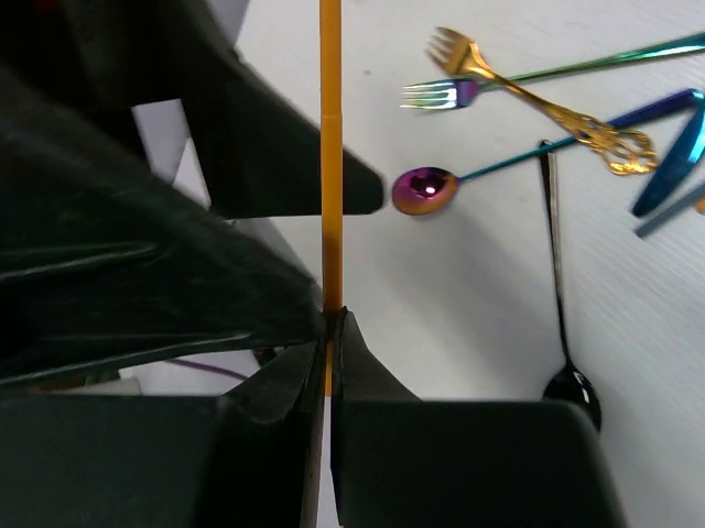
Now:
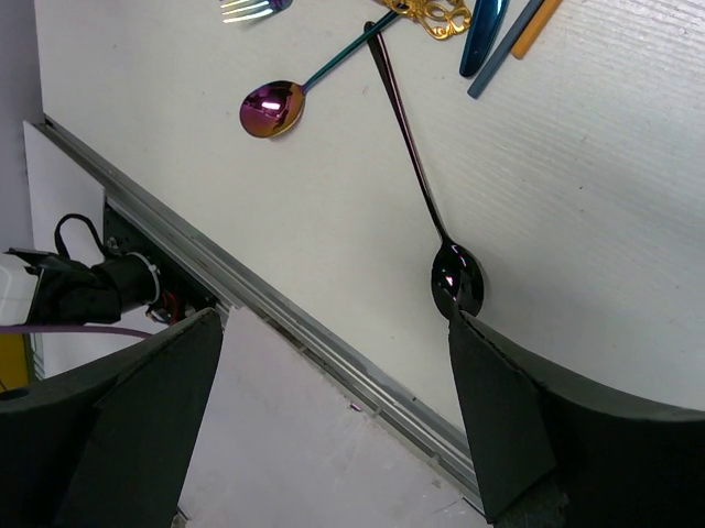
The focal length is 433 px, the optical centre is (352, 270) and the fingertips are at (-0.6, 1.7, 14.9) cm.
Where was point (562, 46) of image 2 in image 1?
out of view
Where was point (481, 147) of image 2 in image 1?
[635, 286]
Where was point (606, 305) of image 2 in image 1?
out of view
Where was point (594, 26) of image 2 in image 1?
out of view
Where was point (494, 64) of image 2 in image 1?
[670, 211]
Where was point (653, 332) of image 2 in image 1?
out of view
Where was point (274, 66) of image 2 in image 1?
[436, 154]
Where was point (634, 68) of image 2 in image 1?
out of view
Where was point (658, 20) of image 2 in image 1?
out of view
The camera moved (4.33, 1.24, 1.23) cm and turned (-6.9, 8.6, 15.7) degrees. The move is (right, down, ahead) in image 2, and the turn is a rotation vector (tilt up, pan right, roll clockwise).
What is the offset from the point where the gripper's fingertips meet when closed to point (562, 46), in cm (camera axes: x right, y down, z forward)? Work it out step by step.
In image 1: out of view, so can't triangulate
Depth by eye ≈ 23.0 cm
Right of the camera ≈ 11.3 cm
Down from the camera ≈ -12.1 cm
From the fingertips = (right, down, depth) - fingertips = (11.3, -12.1, 23.0) - (-0.6, 1.7, 14.9) = (11.9, -13.8, 8.1) cm
If I closed now, would that point be between the fingertips? no
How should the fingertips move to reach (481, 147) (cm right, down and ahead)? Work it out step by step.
In image 1: (635, 286)
Lens distortion: small
Without the rotation = (635, 286) rotated by (6.9, -8.6, -15.7) degrees = (541, 171)
Disparity in x = 541 - 481 = 60 px
Pixels from centre = 541 - 352 = 189 px
Depth = (focal length · move right - pixels from centre · move ahead) / disparity = (433 · 4.33 - 189 · 1.23) / 60 = (1874.89 - 232.47) / 60 = 1642.42 / 60 = 27.4 cm
Right of the camera = (x - centre x) · depth / focal length = (481 - 352) · 27.4 / 433 = 8.2 cm
Down from the camera = (y - centre y) · depth / focal length = (147 - 270) · 27.4 / 433 = -7.8 cm
From the fingertips = (right, down, depth) - fingertips = (8.2, -7.8, 27.4) - (-0.6, 1.7, 14.9) = (8.8, -9.5, 12.5) cm
If I closed now, would that point be between the fingertips? no
